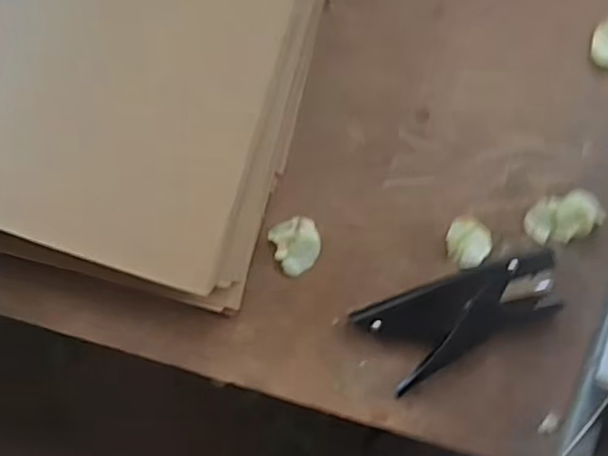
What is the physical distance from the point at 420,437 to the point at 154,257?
0.250 m

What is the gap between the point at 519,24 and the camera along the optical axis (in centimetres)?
51.5

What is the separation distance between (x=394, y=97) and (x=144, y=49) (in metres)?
0.191

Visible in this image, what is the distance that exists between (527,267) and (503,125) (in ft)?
0.360

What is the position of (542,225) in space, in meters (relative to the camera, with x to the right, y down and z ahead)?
(0.181, 0.000, 0.502)

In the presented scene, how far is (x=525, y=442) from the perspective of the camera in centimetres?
49.3

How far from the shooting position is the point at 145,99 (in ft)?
1.714

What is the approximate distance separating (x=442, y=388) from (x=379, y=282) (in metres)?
0.097

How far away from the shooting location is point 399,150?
0.519 meters

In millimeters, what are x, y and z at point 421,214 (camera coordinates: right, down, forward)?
(91, -8, 515)

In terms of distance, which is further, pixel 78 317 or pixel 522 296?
pixel 78 317

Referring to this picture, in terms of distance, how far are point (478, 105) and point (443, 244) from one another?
0.350 feet

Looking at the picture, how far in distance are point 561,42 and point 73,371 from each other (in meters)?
1.172

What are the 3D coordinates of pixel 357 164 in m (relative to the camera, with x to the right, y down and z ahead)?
(0.042, -0.046, 0.524)

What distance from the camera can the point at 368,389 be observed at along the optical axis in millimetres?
507

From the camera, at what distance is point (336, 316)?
1.697 ft

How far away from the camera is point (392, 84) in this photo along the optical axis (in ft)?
1.714

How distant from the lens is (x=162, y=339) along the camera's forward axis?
522 millimetres

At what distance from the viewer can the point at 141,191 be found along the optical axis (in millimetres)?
515
